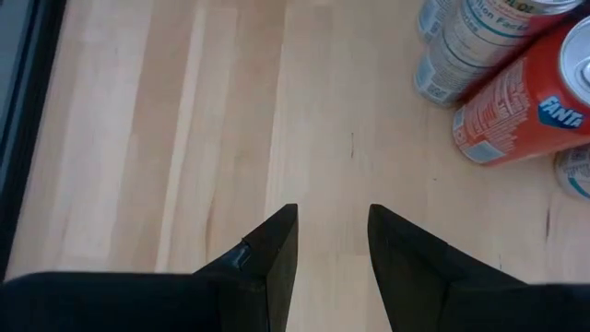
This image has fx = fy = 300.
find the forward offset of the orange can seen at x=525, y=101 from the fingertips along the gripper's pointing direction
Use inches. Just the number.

3.0

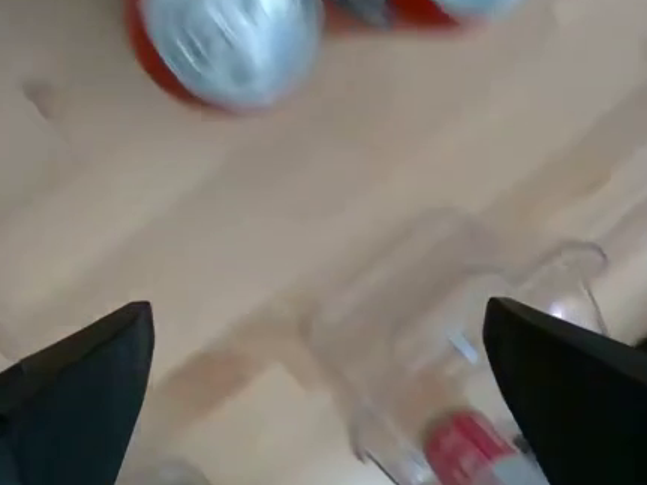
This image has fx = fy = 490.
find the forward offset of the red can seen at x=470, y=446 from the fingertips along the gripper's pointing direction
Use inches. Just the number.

8.1

